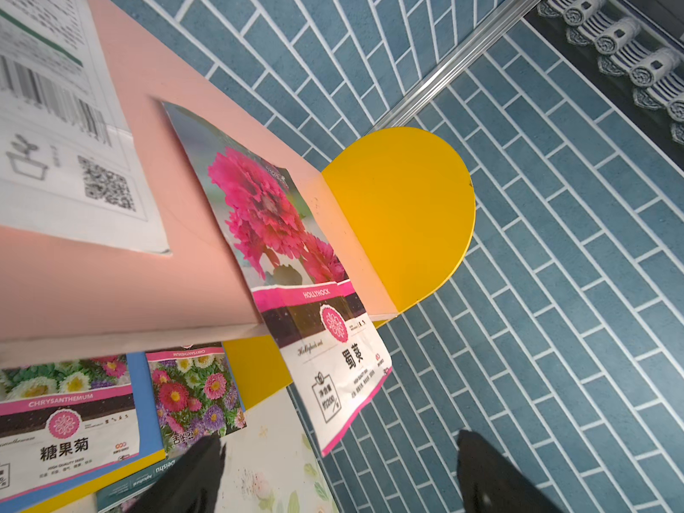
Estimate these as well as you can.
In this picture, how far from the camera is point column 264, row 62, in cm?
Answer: 43.8 centimeters
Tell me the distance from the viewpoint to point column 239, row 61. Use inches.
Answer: 16.4 inches
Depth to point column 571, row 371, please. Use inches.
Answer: 19.9 inches
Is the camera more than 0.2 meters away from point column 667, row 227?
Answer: Yes
